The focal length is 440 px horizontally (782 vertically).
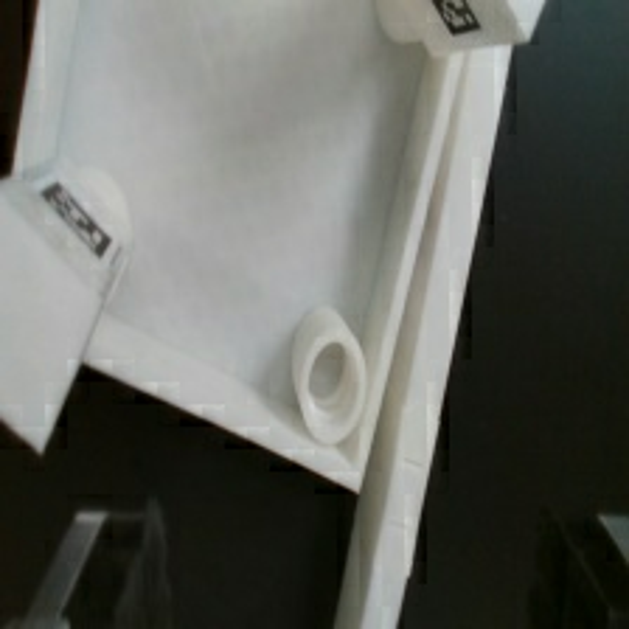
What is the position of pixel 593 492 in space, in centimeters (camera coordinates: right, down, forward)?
(18.6, 7.0, 30.2)

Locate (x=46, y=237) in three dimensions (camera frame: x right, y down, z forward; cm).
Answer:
(-7.4, -1.1, 12.1)

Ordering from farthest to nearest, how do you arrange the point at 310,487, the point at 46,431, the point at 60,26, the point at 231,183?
the point at 310,487, the point at 231,183, the point at 60,26, the point at 46,431

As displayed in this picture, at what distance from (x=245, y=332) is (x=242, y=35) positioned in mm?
81

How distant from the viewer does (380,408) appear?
0.794 ft

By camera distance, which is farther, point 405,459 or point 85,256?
point 405,459

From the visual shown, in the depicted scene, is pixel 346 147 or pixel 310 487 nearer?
pixel 346 147

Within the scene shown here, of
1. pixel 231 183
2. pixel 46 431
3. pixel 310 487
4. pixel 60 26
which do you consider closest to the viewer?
pixel 46 431

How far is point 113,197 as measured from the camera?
19.8 centimetres

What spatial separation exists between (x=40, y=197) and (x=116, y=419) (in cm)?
9.6

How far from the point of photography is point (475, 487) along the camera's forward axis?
0.277m

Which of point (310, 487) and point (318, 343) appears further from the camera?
point (310, 487)

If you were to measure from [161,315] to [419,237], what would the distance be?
4.95 inches

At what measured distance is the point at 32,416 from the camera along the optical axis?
0.120 metres

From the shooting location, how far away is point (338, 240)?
9.09 inches

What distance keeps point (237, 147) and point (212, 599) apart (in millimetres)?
137

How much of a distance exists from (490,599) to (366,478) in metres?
0.109

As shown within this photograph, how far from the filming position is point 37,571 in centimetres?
21.7

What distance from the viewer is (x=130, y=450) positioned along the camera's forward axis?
220mm

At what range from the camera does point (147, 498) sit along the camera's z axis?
8.89 inches

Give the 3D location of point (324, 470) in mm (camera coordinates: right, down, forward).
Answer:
(3, 44, 215)

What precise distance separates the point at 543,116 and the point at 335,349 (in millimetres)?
142

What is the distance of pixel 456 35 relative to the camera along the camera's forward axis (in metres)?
0.176
